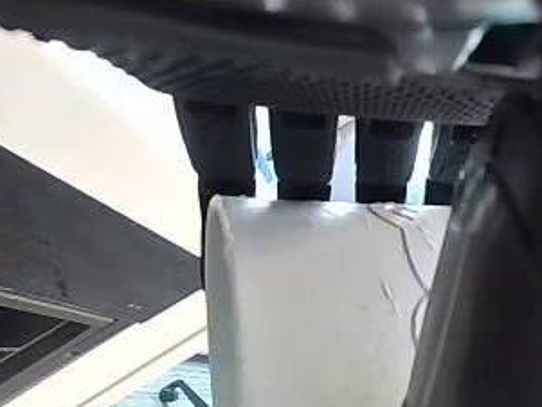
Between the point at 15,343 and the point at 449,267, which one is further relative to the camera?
the point at 15,343

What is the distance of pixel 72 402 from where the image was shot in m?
0.645

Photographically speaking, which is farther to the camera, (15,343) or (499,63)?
(15,343)

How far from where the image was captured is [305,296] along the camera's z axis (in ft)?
0.334

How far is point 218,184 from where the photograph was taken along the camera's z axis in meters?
0.135

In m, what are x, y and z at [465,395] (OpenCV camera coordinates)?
(0.020, 0.020, 0.053)

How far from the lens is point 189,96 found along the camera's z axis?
3.70 inches

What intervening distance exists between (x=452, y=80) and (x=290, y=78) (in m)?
0.023

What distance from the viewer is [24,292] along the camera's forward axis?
44.0 cm

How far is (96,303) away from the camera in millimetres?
500

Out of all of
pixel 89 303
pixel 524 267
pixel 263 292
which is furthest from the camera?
pixel 89 303

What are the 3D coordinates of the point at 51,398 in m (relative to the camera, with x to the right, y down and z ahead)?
(-0.218, 0.201, 0.611)

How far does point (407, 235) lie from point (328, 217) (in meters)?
0.017

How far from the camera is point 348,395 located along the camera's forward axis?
9.8 centimetres

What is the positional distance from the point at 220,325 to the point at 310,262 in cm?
2.2

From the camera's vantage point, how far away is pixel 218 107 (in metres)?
0.115

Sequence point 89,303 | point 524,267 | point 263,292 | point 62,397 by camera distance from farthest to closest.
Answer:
point 62,397
point 89,303
point 263,292
point 524,267

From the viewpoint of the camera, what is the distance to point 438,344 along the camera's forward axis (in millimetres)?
58

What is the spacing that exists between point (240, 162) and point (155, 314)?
0.472 m

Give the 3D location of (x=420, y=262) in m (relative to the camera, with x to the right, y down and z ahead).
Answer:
(0.029, 0.012, 0.105)

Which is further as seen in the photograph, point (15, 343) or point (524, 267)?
point (15, 343)

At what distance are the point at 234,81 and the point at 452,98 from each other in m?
0.034
